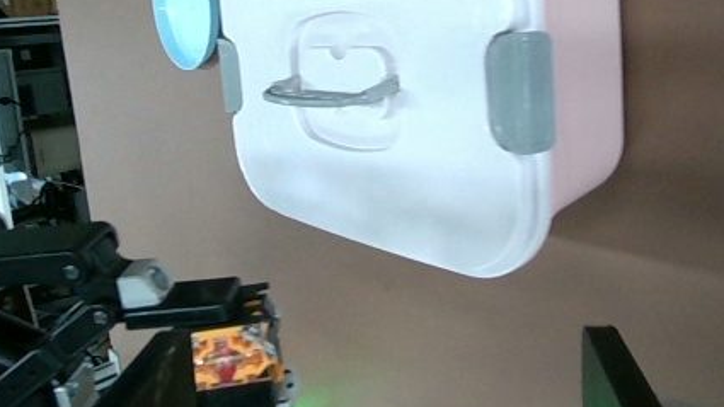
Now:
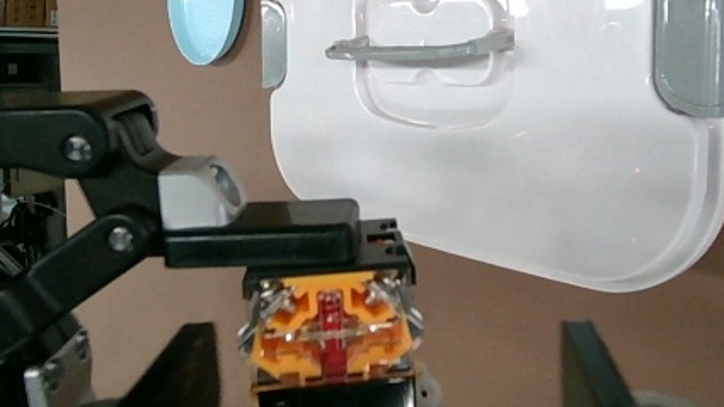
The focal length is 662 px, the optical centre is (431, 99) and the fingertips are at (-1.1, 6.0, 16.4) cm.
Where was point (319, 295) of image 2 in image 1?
[213, 339]
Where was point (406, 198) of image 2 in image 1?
[338, 205]
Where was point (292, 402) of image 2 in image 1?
[204, 398]
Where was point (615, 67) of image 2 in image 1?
[465, 112]
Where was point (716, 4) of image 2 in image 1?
[525, 71]
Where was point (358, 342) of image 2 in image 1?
[239, 363]
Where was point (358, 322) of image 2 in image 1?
[237, 352]
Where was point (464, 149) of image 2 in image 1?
[373, 169]
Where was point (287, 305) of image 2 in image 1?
[197, 345]
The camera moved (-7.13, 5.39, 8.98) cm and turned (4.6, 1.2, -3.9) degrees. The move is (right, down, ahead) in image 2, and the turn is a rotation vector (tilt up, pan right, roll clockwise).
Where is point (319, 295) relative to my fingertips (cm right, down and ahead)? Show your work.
Match in image 1: (213, 339)
Lens distortion: small
Without the rotation = (213, 339) rotated by (-4.6, -1.2, 3.9) degrees = (172, 386)
Disparity in x = 172 - 319 = -147 px
Pixels from centre = 172 - 431 = -259 px
Depth = (focal length * move right - pixels from centre * move ahead) / disparity = (662 * (-7.13) - (-259) * 8.98) / (-147) = (-4720.06 - (-2325.82)) / (-147) = -2394.24 / (-147) = 16.3 cm
Right of the camera = (x - centre x) * depth / focal length = (319 - 431) * 16.3 / 662 = -2.8 cm
Down from the camera = (y - centre y) * depth / focal length = (295 - 99) * 16.3 / 662 = 4.8 cm
From the fingertips = (right, down, depth) - fingertips = (-2.8, 4.8, 16.3) - (-1.1, 6.0, 16.4) = (-1.7, -1.2, -0.1) cm
Would closing now pinch that exact spot? maybe
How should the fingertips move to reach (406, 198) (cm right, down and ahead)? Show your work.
Match in image 1: (338, 205)
Lens distortion: small
Without the rotation = (338, 205) rotated by (-4.6, -1.2, 3.9) degrees = (313, 254)
Disparity in x = 313 - 406 = -93 px
Pixels from centre = 313 - 431 = -118 px
Depth = (focal length * move right - pixels from centre * move ahead) / disparity = (662 * (-7.13) - (-118) * 8.98) / (-93) = (-4720.06 - (-1059.64)) / (-93) = -3660.42 / (-93) = 39.4 cm
Right of the camera = (x - centre x) * depth / focal length = (406 - 431) * 39.4 / 662 = -1.5 cm
Down from the camera = (y - centre y) * depth / focal length = (198 - 99) * 39.4 / 662 = 5.9 cm
From the fingertips = (right, down, depth) - fingertips = (-1.5, 5.9, 39.4) - (-1.1, 6.0, 16.4) = (-0.4, -0.1, 23.0) cm
Would closing now pinch that exact spot? no
